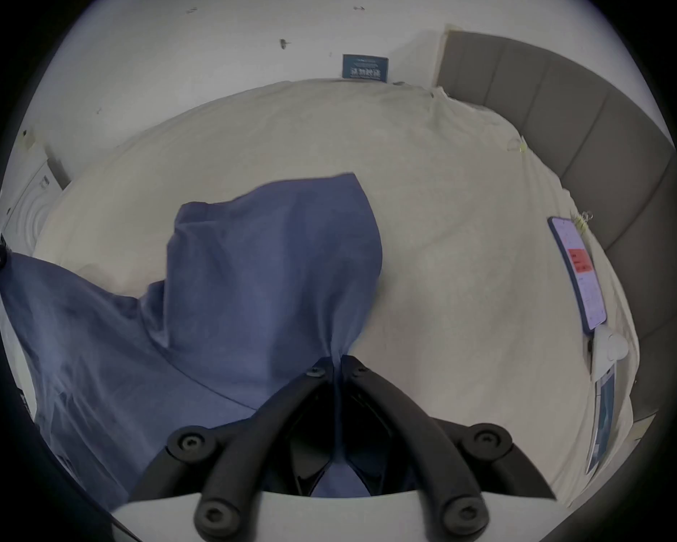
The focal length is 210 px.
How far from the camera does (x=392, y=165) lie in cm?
19.6

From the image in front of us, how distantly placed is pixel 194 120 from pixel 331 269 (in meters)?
0.58

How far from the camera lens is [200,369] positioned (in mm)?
108

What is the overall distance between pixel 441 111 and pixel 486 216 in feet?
1.11

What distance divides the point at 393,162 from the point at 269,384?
0.761 feet

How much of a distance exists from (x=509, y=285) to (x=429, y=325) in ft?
0.29

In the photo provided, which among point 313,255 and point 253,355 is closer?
point 253,355

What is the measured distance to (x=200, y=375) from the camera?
4.22 inches

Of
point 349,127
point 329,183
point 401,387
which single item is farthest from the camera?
point 349,127

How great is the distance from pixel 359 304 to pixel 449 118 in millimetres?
425

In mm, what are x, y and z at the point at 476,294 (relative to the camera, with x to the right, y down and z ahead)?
(103, 18, 131)

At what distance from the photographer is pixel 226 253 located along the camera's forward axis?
0.14 m

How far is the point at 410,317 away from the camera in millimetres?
125

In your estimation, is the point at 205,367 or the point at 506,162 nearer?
the point at 205,367

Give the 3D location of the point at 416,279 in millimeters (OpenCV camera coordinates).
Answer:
(55, 6, 136)

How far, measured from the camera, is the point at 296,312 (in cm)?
12.2

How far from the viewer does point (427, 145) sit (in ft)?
0.74

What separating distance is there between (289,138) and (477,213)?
24.3 cm

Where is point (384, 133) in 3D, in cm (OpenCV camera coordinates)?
(6.3, -18.9, 23.7)

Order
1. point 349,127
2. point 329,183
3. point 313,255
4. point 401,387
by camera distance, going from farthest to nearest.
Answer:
point 349,127 > point 329,183 > point 313,255 > point 401,387

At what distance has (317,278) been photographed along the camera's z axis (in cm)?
13.2

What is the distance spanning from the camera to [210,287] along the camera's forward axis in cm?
12.9

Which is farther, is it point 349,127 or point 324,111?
point 324,111
